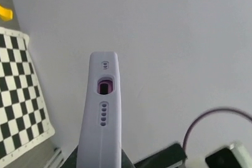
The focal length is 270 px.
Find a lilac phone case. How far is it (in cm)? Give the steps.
Location: (101, 150)
Endpoints: (77, 151), (121, 152)
Size in the image = sqrt((121 - 77)**2 + (152 - 151)**2) = 44 px
Actual size ~ 1.4 cm
Depth = focal length * actual size / size in the image = 270 * 1.4 / 44 = 8.6 cm
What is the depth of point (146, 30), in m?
0.80
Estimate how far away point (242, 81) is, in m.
0.79
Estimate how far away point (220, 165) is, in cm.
30.9
